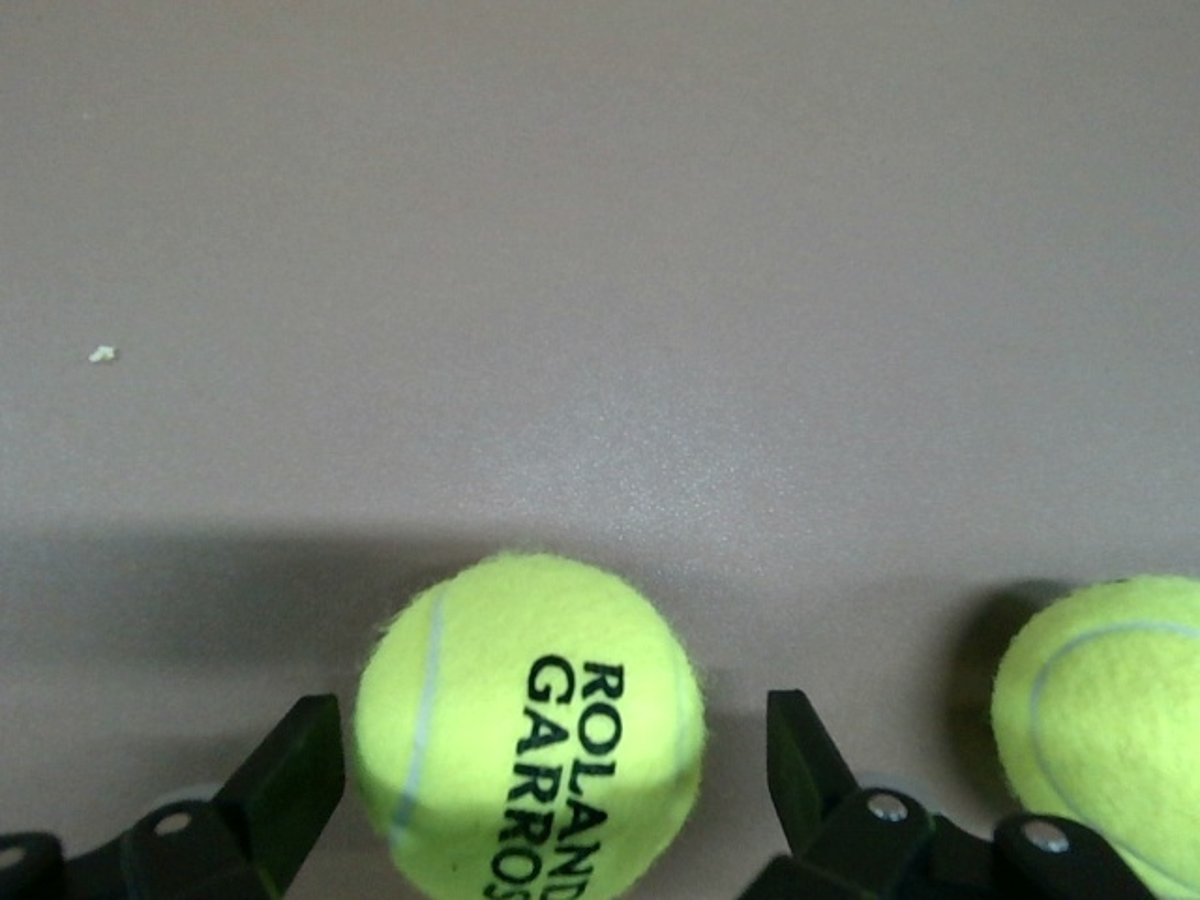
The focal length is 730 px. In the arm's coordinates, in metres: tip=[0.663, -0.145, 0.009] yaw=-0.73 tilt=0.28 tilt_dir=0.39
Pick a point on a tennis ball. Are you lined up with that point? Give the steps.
Tennis ball: pixel (531, 711)
Where the gripper would land: (556, 717)
Gap right in the picture ≈ -0.007 m
Gap up in the picture ≈ 0.011 m
Picture right, in the arm's axes = (cos(yaw), sin(yaw)) = (cos(-0.73), sin(-0.73)) = (0.745, -0.667)
Picture up, in the arm's axes = (-sin(yaw), cos(yaw)) = (0.667, 0.745)
Move = gap right * picture right + gap up * picture up = -0.007 * (0.745, -0.667) + 0.011 * (0.667, 0.745) = (0.002, 0.013) m
Goal = tip + move = (0.663, -0.145) + (0.002, 0.013) = (0.665, -0.132) m
Distance to move = sqrt(0.002^2 + 0.013^2) = 0.013 m
Lined up (within 0.02 m)? 0.013 < 0.02, so yes
